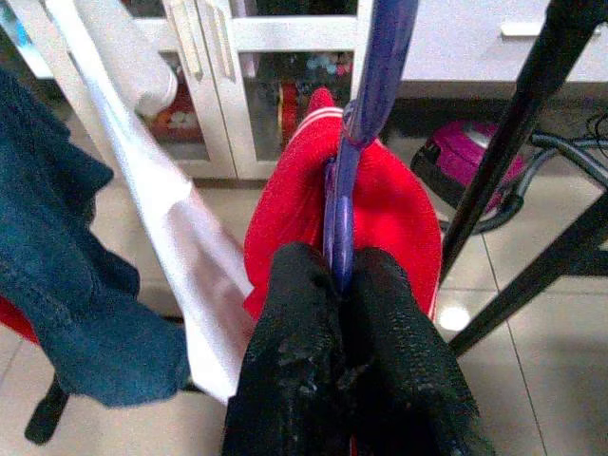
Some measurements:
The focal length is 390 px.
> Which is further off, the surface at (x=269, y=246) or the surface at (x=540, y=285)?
surface at (x=540, y=285)
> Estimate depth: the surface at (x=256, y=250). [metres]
0.135
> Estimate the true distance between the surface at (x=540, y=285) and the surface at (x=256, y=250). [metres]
0.427
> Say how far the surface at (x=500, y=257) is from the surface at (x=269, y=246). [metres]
0.988
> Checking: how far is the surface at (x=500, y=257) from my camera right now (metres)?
0.974
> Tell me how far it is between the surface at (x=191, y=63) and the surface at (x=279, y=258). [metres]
0.829
